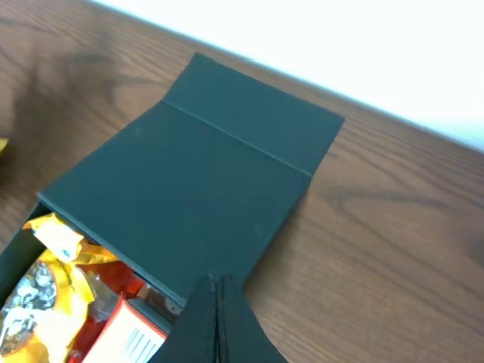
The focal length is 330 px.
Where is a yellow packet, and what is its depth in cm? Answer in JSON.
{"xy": [68, 243], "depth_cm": 28.7}
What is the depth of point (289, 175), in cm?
33.9
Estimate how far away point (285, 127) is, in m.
0.365
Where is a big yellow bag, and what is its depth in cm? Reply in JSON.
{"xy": [34, 328], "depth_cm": 28.2}
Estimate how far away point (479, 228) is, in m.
0.301
